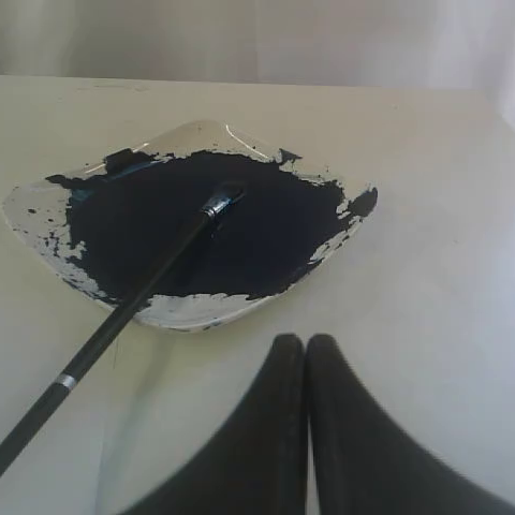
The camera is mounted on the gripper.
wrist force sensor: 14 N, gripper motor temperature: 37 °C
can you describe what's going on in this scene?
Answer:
a shallow, pale dish with a dark, patchy coating inside sits on a light, smooth surface. a long dark stick that looks like a brush rests across it, with its tip in the dark area. the dark gripper fingers point up from the bottom of the photo, and nothing is held between them.
For alignment with the dish located at [201, 311], would you move the gripper left or right?
Answer:
left
The brush located at [115, 327] — depth? Answer in centimetres. No need to be exact.
Answer:
30cm
Does the brush located at [115, 327] appear on the right-hand side relative to the gripper? (Y/N)
Answer:
N
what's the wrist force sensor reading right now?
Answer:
the wrist force sensor reads 14 N.
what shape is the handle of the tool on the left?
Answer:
long, thin and straight
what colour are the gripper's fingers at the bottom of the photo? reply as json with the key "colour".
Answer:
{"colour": "black"}
